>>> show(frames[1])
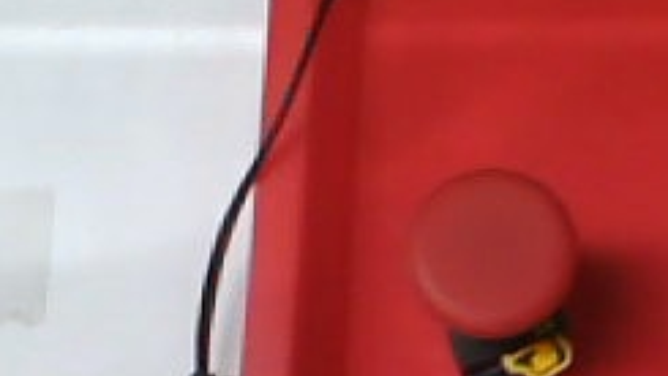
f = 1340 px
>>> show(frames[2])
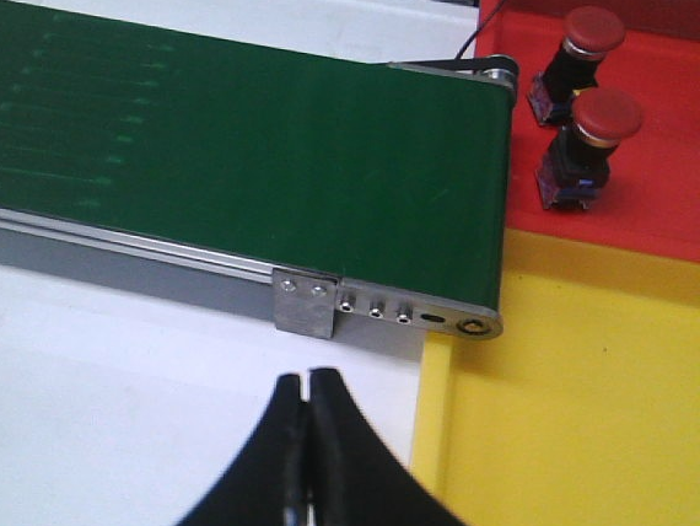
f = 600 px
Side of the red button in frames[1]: right.
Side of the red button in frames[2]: right.
